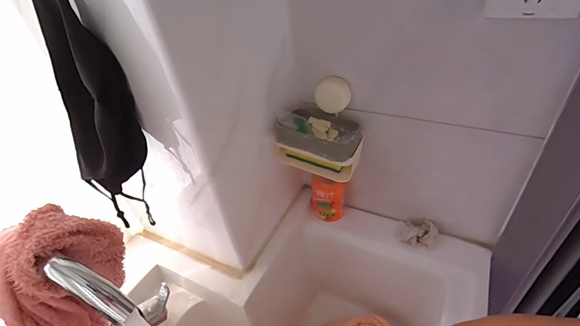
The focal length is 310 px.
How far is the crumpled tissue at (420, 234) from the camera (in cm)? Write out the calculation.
Edge pixels: (396, 232), (438, 232)
Actual size ≈ 7.5 cm
Size in the image = 438 − 396 = 42 px
Distance from the camera = focal length × actual size ÷ size in the image = 310 × 7.5 ÷ 42 = 55.4 cm
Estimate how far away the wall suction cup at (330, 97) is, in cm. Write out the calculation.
Edge pixels: (335, 75), (336, 115)
Actual size ≈ 6.2 cm
Size in the image = √((336 − 335)² + (115 − 75)²) = 40 px
Distance from the camera = focal length × actual size ÷ size in the image = 310 × 6.2 ÷ 40 = 48.0 cm
